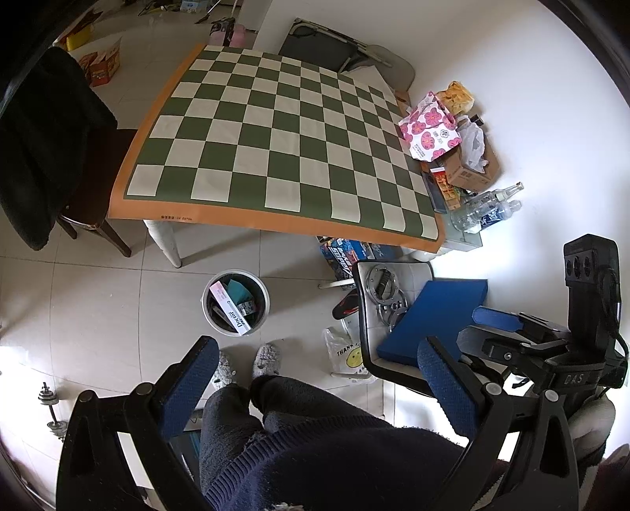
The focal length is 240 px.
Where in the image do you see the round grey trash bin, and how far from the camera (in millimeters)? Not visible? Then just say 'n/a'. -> (x=235, y=302), 866 mm
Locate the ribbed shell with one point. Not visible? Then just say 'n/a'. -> n/a
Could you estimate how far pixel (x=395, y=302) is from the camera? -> 937 mm
